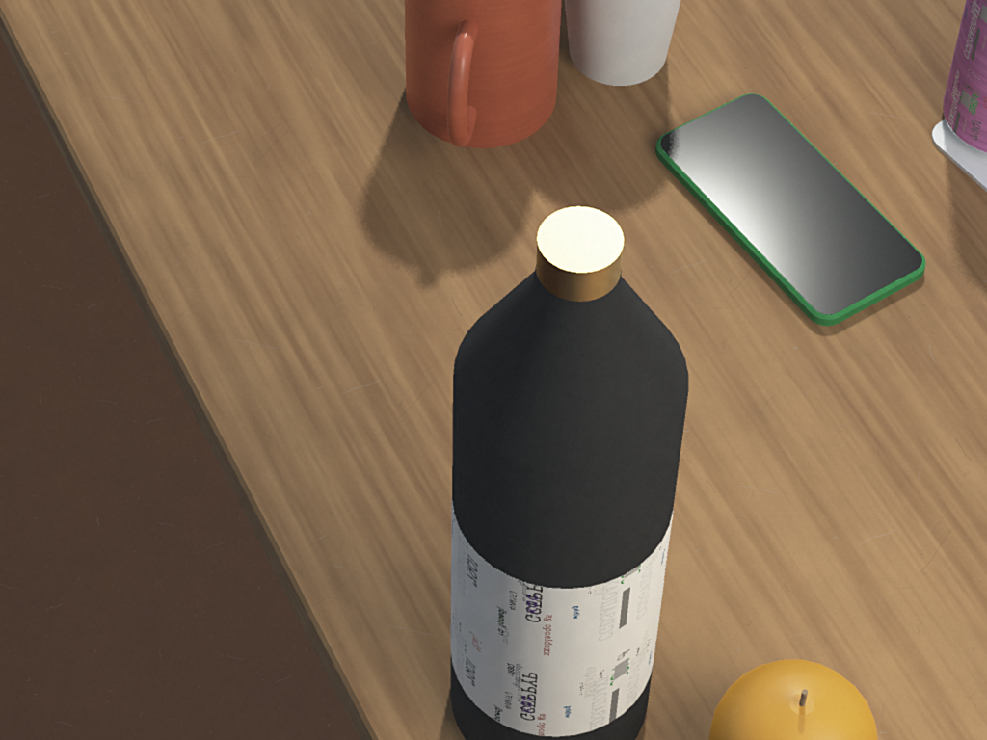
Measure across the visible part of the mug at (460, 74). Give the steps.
Physical size ≈ 7.9 cm
Endpoints: (406, 74), (557, 74)
Size in the image = 557 − 406 = 151 px
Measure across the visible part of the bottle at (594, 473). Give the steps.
Physical size ≈ 8.6 cm
Endpoints: (452, 472), (677, 475)
Size in the image = √((677 − 452)² + (475 − 472)²) = 225 px
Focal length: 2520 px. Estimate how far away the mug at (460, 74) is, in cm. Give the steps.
Depth = focal length × physical size / size in the image = 2520 × 7.9 / 151 = 131.8 cm
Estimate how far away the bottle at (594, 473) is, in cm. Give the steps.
Depth = focal length × physical size / size in the image = 2520 × 8.6 / 225 = 96.3 cm
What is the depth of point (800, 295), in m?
1.256
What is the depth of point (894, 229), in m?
1.283
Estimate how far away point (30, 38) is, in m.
1.368
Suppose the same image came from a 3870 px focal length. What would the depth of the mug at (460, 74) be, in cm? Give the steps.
Depth = focal length × physical size / size in the image = 3870 × 7.9 / 151 = 202.5 cm
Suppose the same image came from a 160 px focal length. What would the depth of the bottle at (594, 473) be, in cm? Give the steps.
Depth = focal length × physical size / size in the image = 160 × 8.6 / 225 = 6.1 cm
